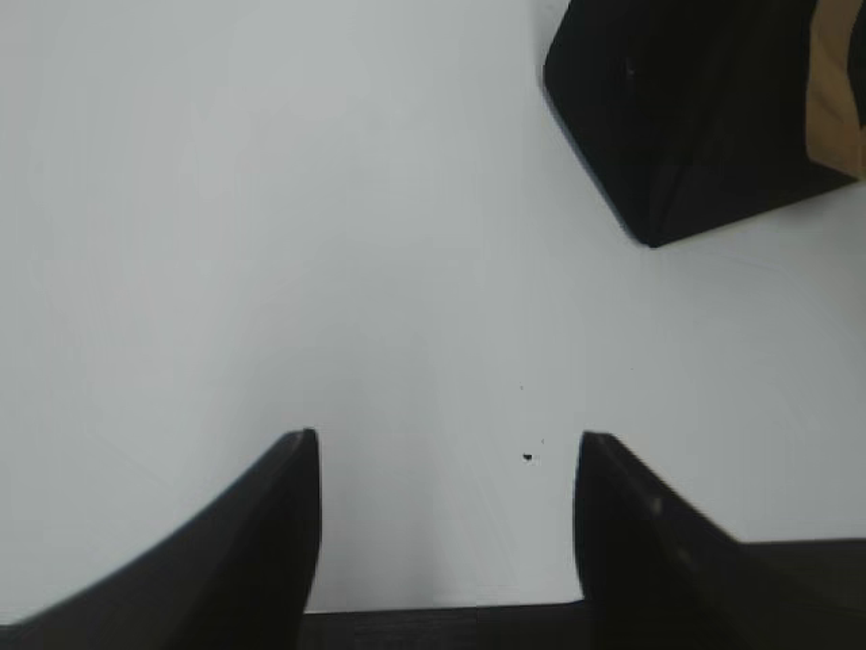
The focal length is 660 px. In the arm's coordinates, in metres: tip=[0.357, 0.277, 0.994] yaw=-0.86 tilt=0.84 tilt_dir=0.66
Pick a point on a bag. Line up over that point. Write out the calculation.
Bag: pixel (690, 110)
Going straight down, the gripper lands at: (419, 580)
Offset right in the picture: about 0.110 m
Offset up in the picture: about 0.180 m
Picture right, in the arm's axes = (cos(yaw), sin(yaw)) = (cos(-0.86), sin(-0.86)) = (0.652, -0.758)
Picture up, in the arm's axes = (-sin(yaw), cos(yaw)) = (0.758, 0.652)
Move = offset right * picture right + offset up * picture up = 0.110 * (0.652, -0.758) + 0.180 * (0.758, 0.652) = (0.208, 0.034) m
Goal = tip + move = (0.357, 0.277) + (0.208, 0.034) = (0.565, 0.311) m
Distance to move = sqrt(0.208^2 + 0.034^2) = 0.211 m
Already lined up (within 0.02 m)? 0.211 >= 0.02, so no
